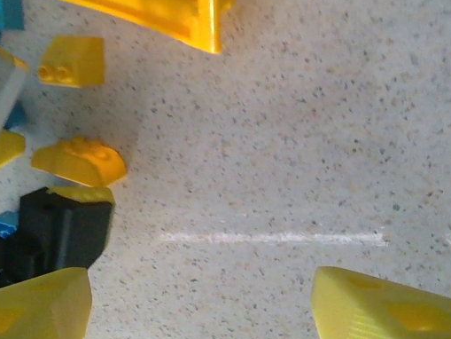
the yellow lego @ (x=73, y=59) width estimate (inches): 1.6
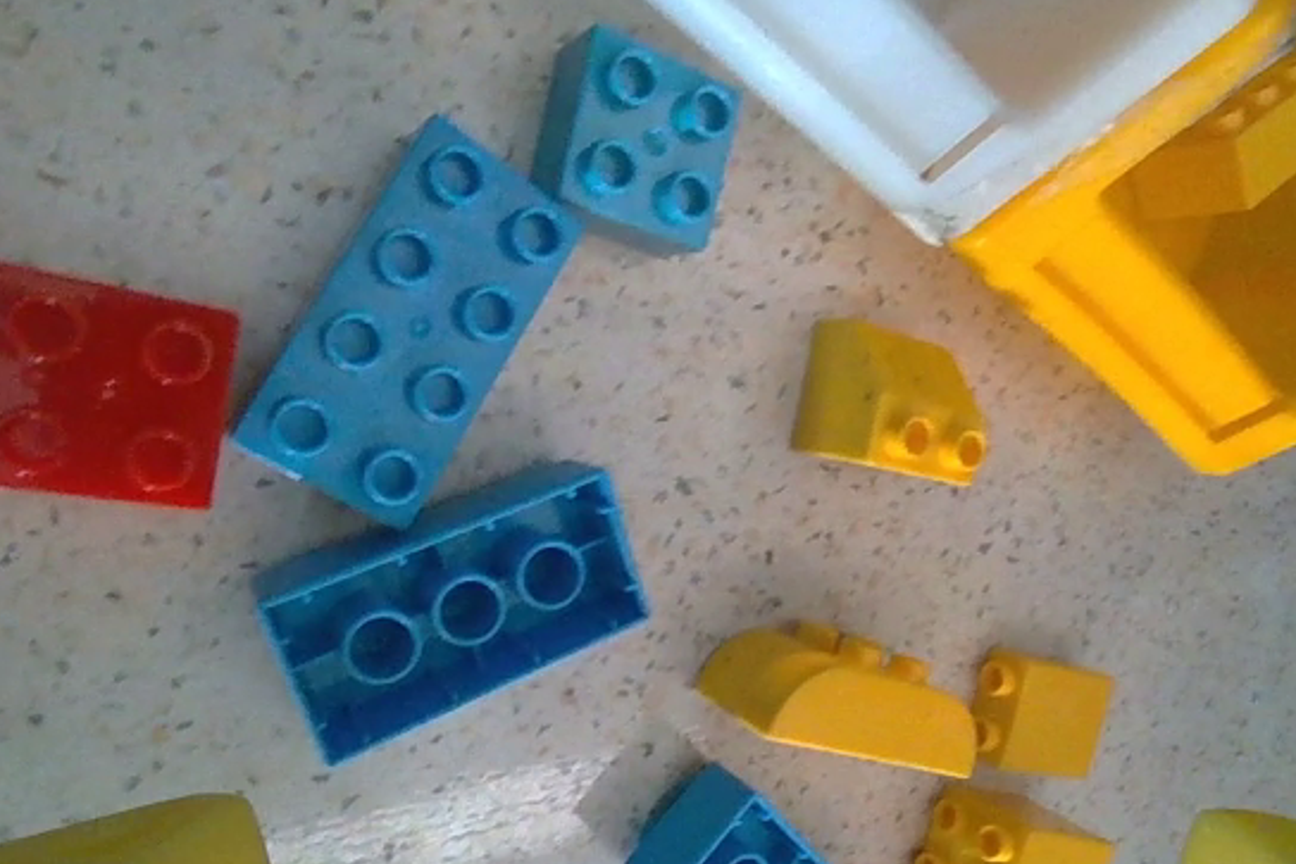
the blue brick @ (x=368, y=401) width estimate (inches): 1.2
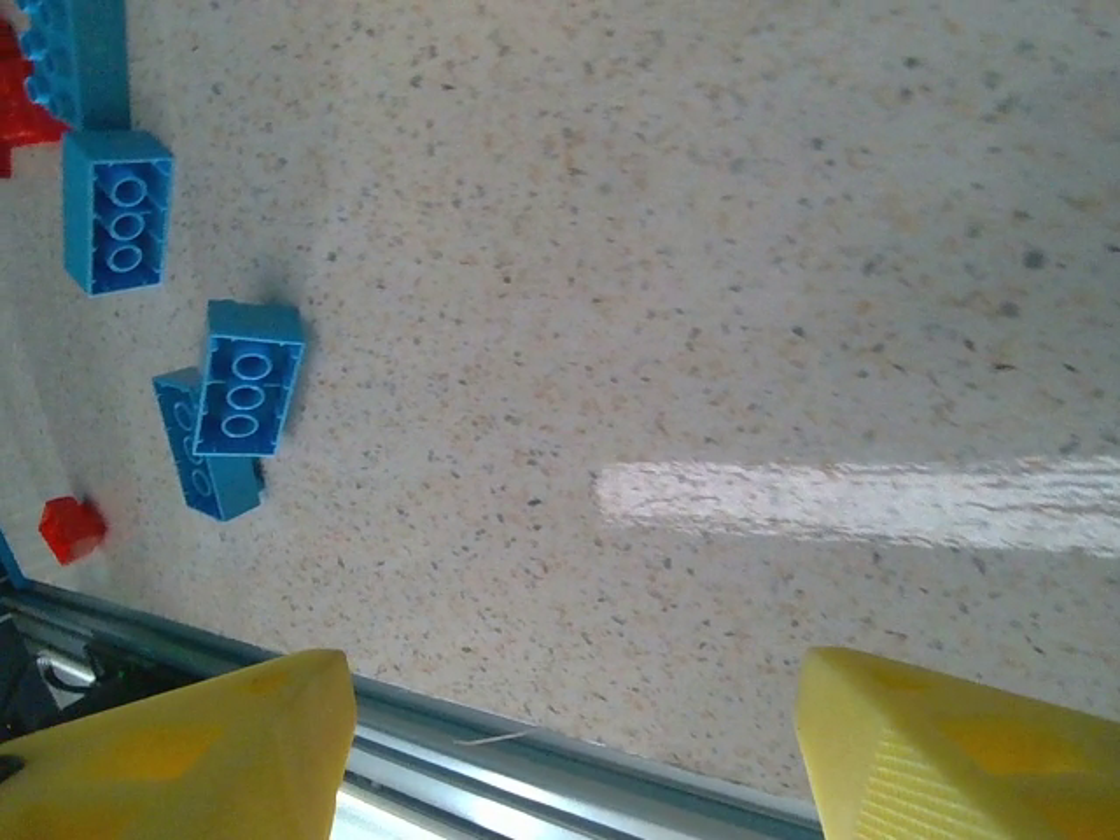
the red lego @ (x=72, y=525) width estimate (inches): 1.5
